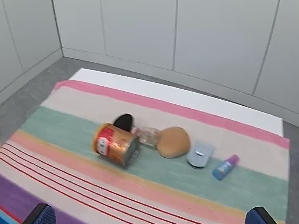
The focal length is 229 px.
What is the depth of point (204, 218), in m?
0.32
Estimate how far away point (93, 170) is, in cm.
38.2
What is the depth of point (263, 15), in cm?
80.8
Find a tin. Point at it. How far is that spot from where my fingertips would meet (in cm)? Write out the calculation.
Where the fingertips would meet: at (150, 203), depth ≈ 12.9 cm
Tin: at (116, 144), depth ≈ 35.6 cm
Forward = object depth − fingertip depth = 35.6 − 12.9 = 22.7 cm
Right of the fingertips ≈ -5.1 cm
Down from the fingertips ≈ -3.1 cm
Distance = √(forward² + right² + down²) = √(22.7² + (-5.1)² + (-3.1)²) = 23.5 cm
